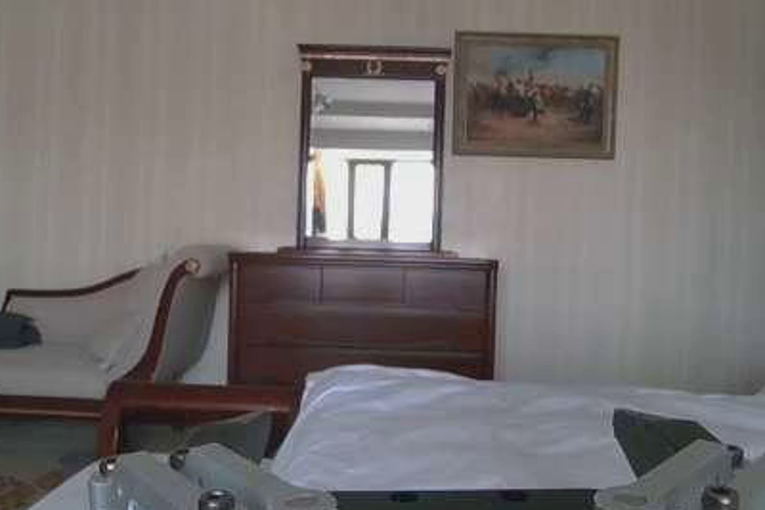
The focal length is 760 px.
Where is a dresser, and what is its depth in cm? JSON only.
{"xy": [308, 310], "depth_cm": 326.4}
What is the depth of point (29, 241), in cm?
373.4
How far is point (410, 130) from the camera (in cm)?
369.8
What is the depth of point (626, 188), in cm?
374.7
